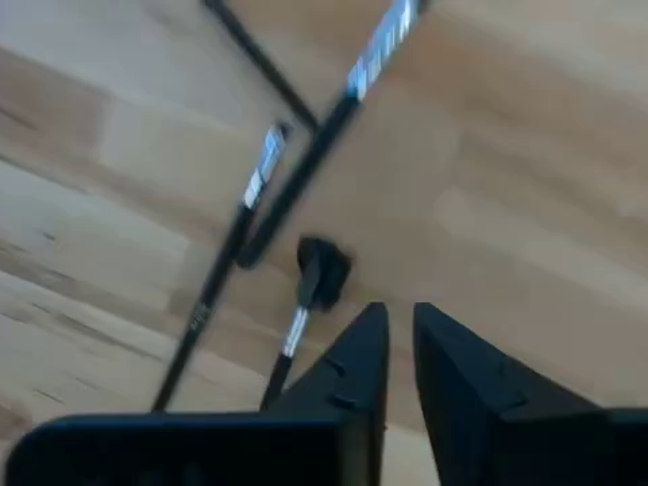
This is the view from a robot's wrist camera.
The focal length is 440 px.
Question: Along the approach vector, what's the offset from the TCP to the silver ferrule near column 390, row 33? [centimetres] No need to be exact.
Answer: ~9cm

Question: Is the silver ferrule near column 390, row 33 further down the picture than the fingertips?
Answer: no

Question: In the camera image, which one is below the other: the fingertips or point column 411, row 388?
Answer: point column 411, row 388

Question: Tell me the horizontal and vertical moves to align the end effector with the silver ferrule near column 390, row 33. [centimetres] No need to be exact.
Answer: 0cm to the left / 7cm up

